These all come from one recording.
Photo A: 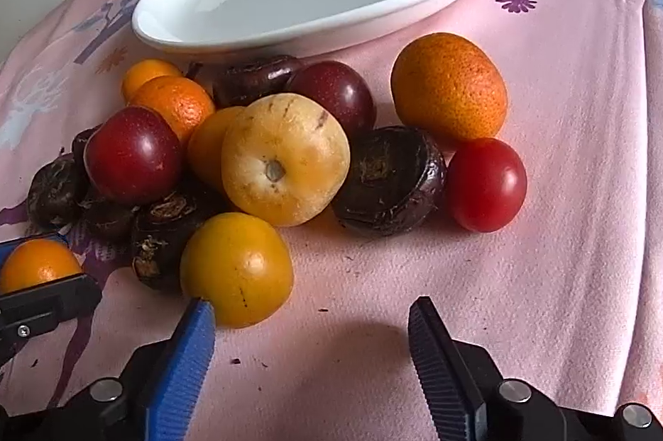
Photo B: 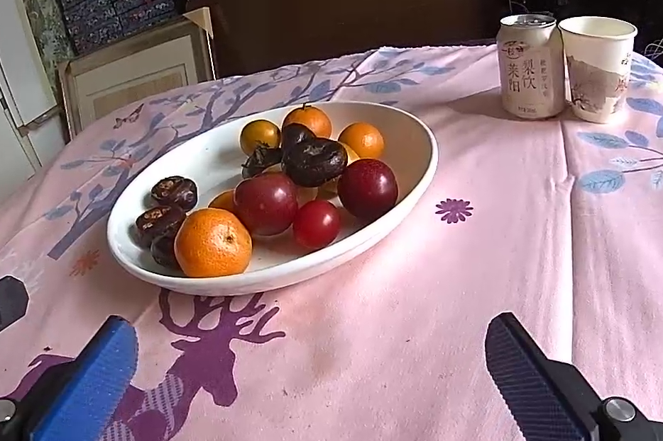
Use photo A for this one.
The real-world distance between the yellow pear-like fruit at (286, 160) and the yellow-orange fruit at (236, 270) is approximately 1.4 inches.
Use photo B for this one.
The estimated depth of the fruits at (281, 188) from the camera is 10.3 inches.
